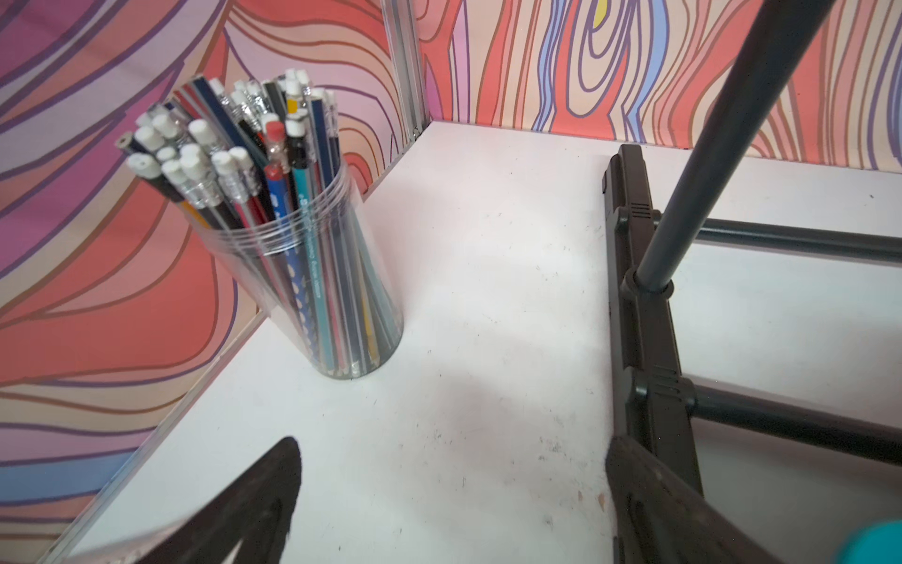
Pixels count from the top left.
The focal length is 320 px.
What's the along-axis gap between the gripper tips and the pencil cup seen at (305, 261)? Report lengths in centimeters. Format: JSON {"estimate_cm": 9.0}
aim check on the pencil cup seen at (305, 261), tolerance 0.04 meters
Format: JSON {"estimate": false}
